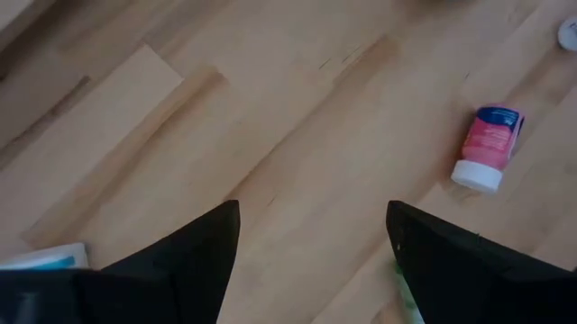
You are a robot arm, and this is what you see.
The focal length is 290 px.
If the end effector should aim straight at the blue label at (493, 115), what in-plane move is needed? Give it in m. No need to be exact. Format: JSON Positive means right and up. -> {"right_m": 0.17, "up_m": 0.01}
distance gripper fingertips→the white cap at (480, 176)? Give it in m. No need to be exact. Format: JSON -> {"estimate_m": 0.21}
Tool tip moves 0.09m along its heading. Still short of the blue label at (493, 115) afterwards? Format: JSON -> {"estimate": true}
